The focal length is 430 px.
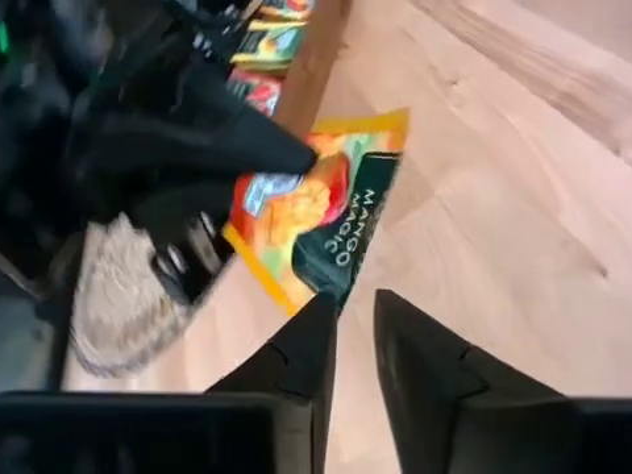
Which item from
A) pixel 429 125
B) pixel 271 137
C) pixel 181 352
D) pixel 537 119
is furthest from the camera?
pixel 181 352

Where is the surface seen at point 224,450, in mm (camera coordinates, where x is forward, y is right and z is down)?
(36, -8, 18)

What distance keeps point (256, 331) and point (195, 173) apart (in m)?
0.234

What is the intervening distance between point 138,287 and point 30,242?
0.393 metres

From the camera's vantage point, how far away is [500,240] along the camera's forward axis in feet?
0.877

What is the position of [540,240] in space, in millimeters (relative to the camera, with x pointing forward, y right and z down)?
(251, 132, 2)

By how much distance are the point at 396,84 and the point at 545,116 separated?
14.9cm

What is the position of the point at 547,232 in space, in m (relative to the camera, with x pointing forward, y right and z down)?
(0.251, 0.136, -0.003)

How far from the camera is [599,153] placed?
0.252m

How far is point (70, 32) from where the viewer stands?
14.8 centimetres

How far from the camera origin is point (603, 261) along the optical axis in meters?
0.226

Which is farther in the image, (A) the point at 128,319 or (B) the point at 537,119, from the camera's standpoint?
(A) the point at 128,319

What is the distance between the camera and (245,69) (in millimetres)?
468

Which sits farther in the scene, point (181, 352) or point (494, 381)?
point (181, 352)

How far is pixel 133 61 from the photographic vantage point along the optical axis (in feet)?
0.524

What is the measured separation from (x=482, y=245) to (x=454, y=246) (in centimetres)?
1.8

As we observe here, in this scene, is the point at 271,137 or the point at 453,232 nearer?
the point at 271,137

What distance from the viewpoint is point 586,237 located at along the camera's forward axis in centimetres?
23.7

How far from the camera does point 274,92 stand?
0.446 meters

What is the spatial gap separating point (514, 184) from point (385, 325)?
0.221m

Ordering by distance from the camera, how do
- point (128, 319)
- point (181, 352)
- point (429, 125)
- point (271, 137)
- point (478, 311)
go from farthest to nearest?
1. point (128, 319)
2. point (181, 352)
3. point (429, 125)
4. point (478, 311)
5. point (271, 137)

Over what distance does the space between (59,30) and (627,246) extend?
27.4 cm

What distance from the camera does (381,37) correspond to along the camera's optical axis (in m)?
0.446
